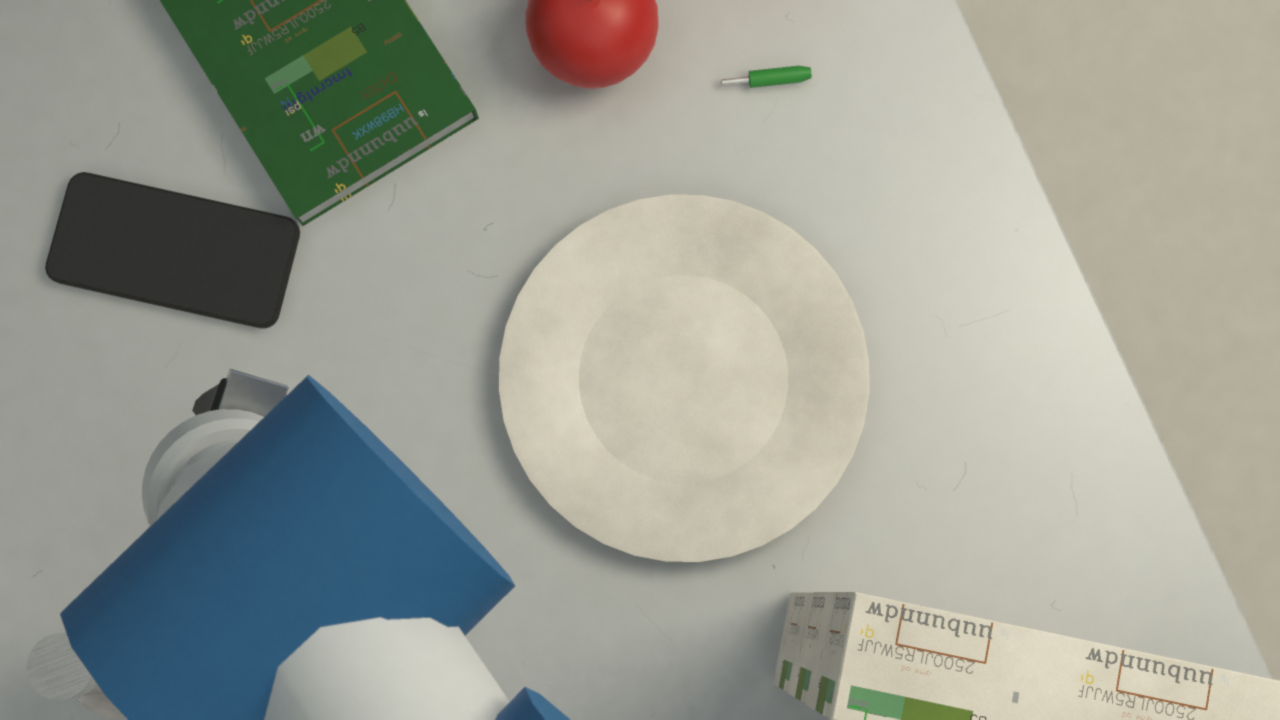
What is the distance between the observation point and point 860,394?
0.988 m

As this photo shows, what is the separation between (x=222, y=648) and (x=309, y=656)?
24mm

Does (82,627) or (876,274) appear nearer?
(82,627)

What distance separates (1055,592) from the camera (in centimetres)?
98.8

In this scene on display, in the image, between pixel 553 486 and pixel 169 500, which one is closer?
pixel 169 500

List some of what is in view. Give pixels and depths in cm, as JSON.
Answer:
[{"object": "plug", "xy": [772, 76], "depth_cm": 102.1}]

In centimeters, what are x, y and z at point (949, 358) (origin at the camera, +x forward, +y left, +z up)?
(100.8, -18.8, 0.1)

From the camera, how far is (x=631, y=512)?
0.982 meters

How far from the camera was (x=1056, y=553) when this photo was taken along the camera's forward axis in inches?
39.04

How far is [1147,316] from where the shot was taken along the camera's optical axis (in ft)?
5.460

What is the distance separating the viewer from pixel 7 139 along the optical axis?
1.024 metres

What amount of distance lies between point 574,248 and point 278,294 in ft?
0.595

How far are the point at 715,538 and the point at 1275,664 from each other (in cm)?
88.2

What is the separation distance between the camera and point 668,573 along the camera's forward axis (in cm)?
98.9

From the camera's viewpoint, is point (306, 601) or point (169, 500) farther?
point (169, 500)

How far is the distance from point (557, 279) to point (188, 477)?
46.6cm

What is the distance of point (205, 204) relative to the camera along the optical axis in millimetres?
1010

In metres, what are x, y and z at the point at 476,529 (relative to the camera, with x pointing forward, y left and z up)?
(0.992, 0.098, -0.102)
